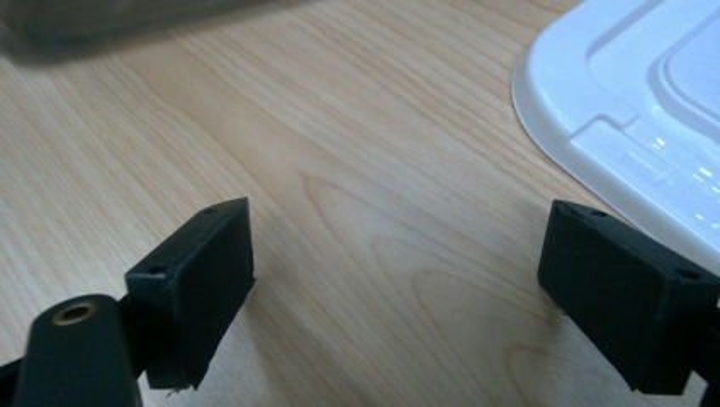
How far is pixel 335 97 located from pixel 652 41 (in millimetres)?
117

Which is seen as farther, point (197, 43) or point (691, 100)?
point (197, 43)

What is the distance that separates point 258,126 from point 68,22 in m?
0.10

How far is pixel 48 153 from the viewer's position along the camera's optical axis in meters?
0.13

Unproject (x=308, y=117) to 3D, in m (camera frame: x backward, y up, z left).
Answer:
(-0.132, 0.031, 0.018)

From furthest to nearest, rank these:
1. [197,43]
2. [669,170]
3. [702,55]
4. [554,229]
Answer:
[197,43] > [702,55] > [669,170] > [554,229]

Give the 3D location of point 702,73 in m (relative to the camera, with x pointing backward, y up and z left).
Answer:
(-0.122, 0.043, -0.114)

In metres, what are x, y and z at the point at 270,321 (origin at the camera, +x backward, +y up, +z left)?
(-0.098, -0.032, 0.024)

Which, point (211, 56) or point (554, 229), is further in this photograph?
point (211, 56)

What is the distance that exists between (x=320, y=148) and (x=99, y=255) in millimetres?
75

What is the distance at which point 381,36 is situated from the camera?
15.1 cm

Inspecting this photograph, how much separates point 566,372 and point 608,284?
3.3cm

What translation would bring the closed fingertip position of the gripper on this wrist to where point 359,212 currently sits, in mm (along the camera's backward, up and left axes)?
(0, 4, 9)

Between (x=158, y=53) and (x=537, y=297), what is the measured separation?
167 millimetres

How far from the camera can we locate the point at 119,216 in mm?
116

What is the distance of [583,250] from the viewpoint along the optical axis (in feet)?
0.25

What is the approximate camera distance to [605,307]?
0.231ft

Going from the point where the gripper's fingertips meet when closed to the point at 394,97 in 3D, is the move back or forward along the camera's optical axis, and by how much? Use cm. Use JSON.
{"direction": "forward", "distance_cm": 2.2}

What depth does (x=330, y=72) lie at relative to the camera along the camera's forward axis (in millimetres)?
142

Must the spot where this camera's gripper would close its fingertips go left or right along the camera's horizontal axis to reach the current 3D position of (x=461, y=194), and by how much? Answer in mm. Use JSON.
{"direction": "right", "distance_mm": 23}

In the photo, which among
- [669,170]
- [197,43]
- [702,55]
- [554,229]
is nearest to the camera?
[554,229]

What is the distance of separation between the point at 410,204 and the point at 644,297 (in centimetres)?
6.3

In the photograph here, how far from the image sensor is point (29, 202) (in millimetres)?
120

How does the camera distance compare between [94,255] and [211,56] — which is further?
[211,56]

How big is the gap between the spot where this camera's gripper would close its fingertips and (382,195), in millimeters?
9

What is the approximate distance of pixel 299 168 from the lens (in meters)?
0.12

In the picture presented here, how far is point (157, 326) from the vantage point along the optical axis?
5.8 centimetres
